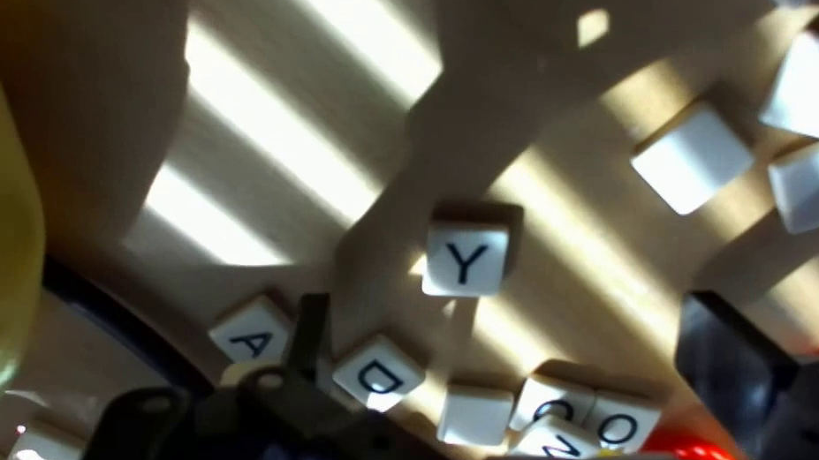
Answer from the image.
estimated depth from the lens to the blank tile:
178mm
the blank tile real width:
18mm
